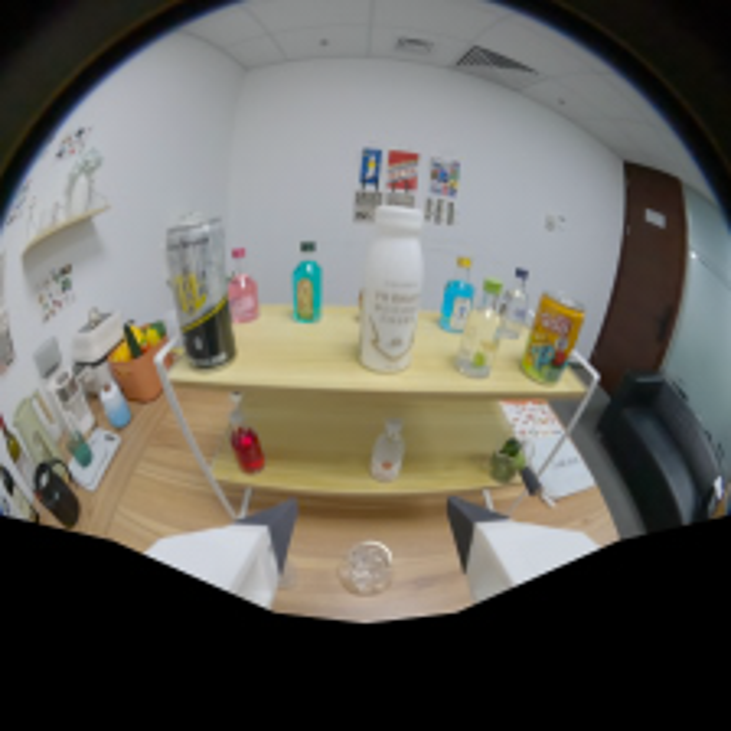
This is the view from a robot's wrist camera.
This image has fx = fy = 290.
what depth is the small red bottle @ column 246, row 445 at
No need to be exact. About 32 cm.
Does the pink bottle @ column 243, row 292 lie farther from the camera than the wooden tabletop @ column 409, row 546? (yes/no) No.
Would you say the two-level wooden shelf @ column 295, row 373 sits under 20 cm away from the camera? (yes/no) No.
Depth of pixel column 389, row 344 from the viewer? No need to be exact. About 25 cm.
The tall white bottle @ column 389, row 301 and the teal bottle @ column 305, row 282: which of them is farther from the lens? The teal bottle.
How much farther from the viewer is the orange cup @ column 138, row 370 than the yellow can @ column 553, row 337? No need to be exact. About 34 cm.
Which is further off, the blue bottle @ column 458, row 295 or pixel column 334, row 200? Pixel column 334, row 200.
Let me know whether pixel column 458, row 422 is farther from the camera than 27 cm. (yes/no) Yes.
